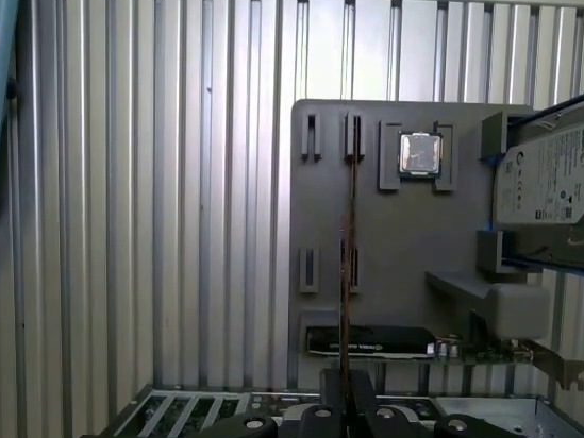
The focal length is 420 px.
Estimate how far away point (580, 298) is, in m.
0.37
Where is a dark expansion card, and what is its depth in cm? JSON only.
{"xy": [372, 339], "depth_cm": 29.2}
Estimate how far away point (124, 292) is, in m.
0.36
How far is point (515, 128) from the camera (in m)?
0.32
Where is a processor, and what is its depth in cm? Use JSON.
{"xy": [420, 154], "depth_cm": 33.9}
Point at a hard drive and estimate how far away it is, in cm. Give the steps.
Position in the image: (553, 188)
Opposite edges: (572, 267), (574, 101)
Size in pixels = sqrt((574 - 572)^2 + (267 - 101)^2) = 166 px
Real size ≈ 10.2 cm
Distance from the camera = focal length * real size / size in pixels = 420 * 10.2 / 166 = 25.8 cm
